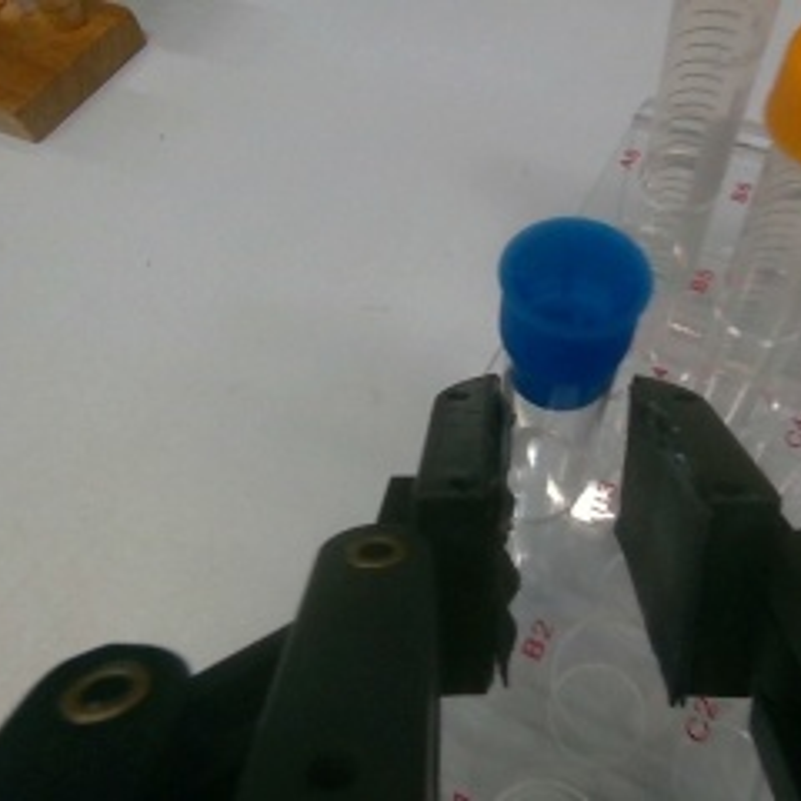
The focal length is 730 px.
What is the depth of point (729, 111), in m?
0.127
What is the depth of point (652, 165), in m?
0.144
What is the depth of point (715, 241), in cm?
14.2
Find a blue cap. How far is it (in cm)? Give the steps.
Pixel: (575, 272)
Opposite edges: (502, 313), (639, 313)
Size in pixels = 639 - 502 = 137 px
Actual size ≈ 1.2 cm
Depth = focal length × actual size / size in pixels = 730 × 1.2 / 137 = 6.4 cm
